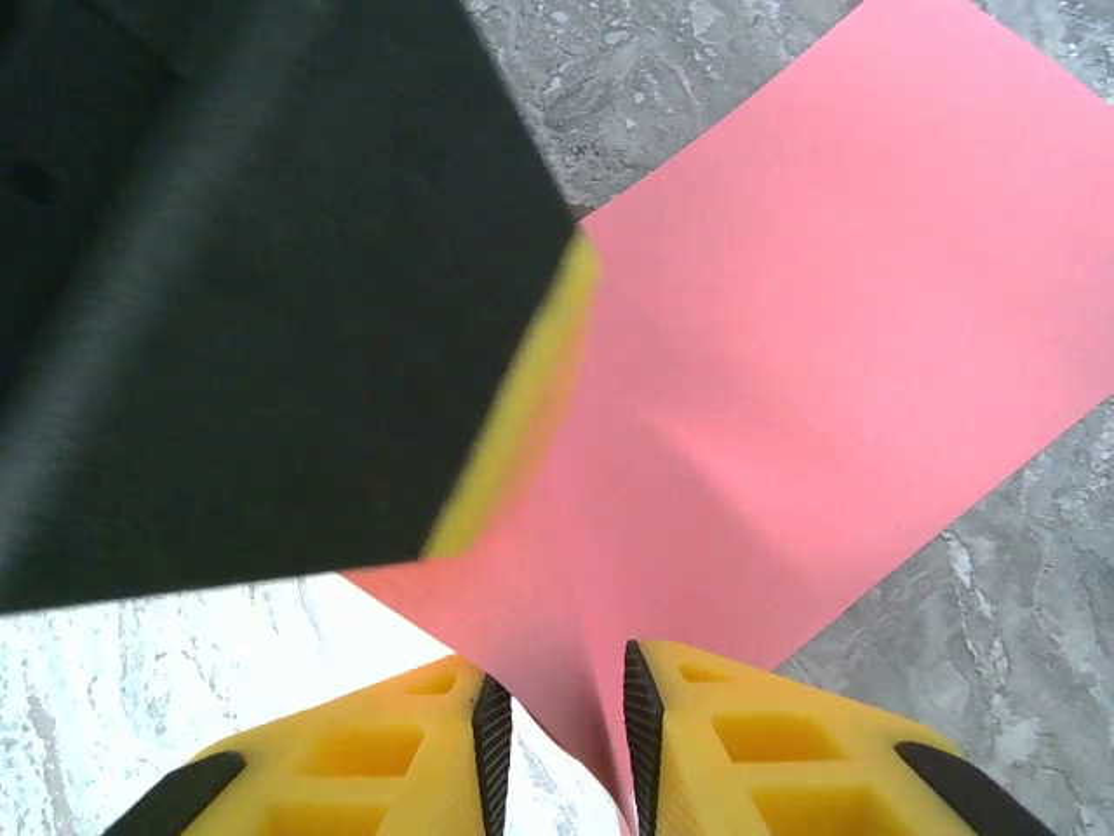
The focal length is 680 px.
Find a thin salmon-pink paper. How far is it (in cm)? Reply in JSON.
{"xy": [857, 309], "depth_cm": 14.0}
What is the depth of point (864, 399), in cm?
13.7
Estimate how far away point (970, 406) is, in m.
0.13
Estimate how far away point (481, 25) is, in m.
0.17
